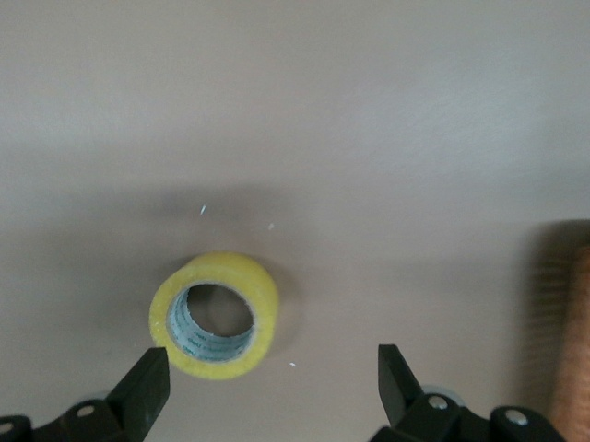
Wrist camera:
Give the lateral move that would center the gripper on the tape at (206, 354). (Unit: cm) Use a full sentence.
The sideways correction needed to align the end effector with the tape is 7.2 cm left.
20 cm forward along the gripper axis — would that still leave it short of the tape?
no
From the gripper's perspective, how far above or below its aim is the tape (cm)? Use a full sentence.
Relative to where the jaws point in the wrist view, the tape is 8.2 cm down.
